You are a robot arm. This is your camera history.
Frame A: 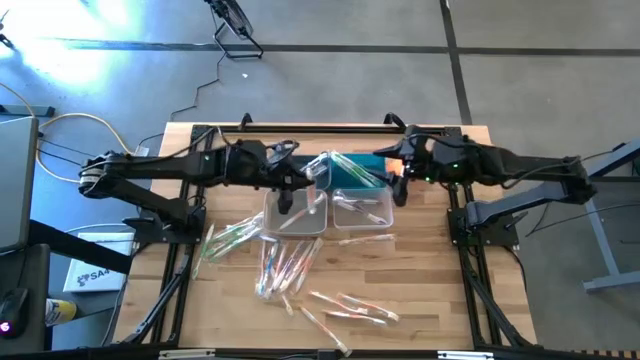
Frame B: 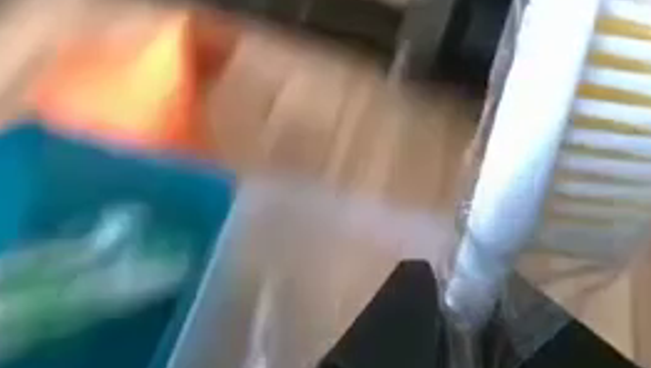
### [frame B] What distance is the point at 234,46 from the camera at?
606 millimeters

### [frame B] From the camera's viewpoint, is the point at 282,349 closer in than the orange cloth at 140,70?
Yes

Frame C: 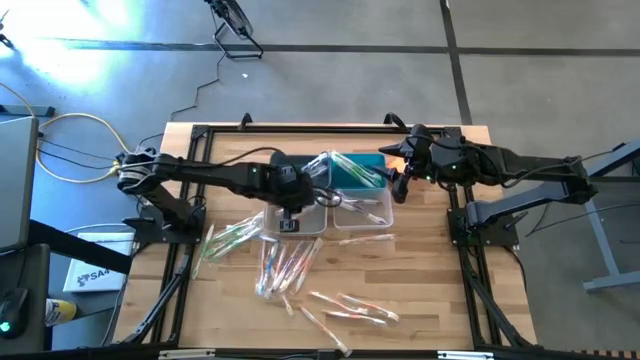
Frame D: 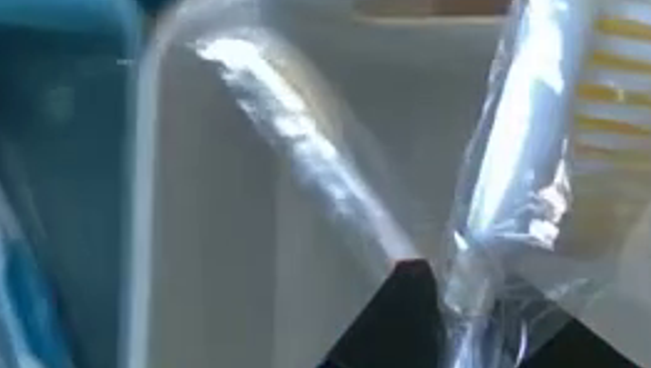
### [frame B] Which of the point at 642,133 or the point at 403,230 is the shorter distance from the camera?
The point at 642,133

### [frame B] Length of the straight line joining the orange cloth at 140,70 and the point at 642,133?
428 millimeters

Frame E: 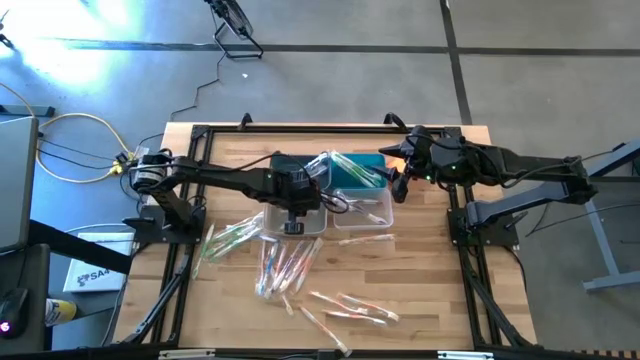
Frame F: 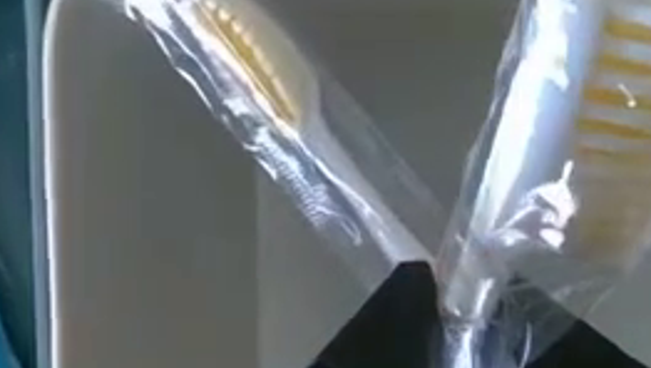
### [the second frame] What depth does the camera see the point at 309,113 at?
578 millimeters

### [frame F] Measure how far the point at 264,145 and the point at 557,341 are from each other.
68 millimeters

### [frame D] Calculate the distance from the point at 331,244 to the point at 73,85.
97 millimeters

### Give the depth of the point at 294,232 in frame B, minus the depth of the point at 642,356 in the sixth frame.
271 millimeters

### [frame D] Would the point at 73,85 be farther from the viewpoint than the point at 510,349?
Yes

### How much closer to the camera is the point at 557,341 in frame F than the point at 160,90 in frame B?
397 millimeters

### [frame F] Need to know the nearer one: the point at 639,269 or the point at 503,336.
The point at 503,336

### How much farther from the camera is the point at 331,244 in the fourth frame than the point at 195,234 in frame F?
70 millimeters

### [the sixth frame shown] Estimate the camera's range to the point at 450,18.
185 millimeters

